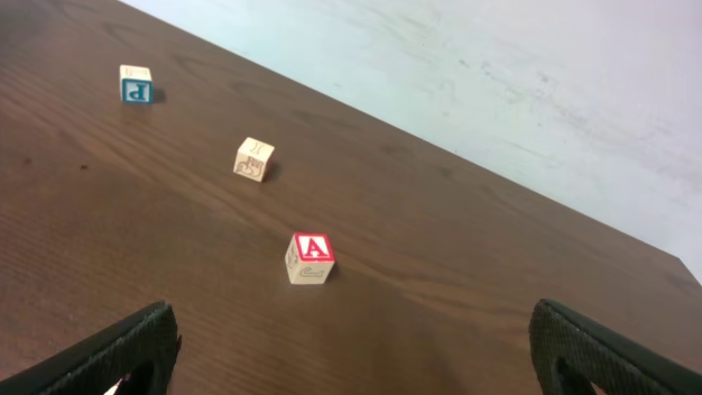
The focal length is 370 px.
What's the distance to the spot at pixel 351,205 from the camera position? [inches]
15.9in.
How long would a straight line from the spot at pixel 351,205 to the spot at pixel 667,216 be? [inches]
22.9in.
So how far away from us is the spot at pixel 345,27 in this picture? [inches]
22.2in.
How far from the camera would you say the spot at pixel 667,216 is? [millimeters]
620mm.
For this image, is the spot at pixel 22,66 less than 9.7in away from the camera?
No.
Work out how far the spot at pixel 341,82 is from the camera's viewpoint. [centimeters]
60.5cm.
